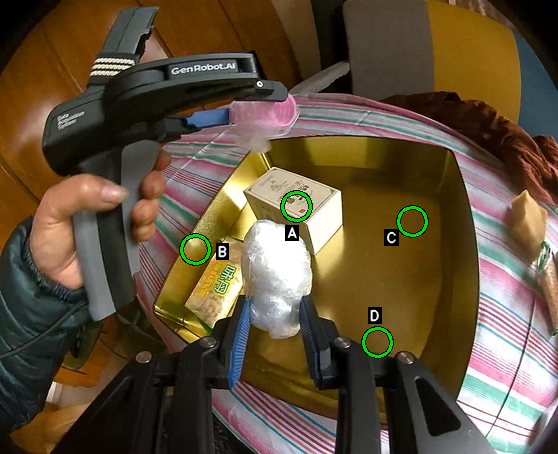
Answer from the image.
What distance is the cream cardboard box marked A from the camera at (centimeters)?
19.8 centimeters
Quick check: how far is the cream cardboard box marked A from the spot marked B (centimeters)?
12.7 centimeters
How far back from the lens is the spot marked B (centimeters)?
23.8 centimeters
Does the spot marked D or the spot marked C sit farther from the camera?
the spot marked C
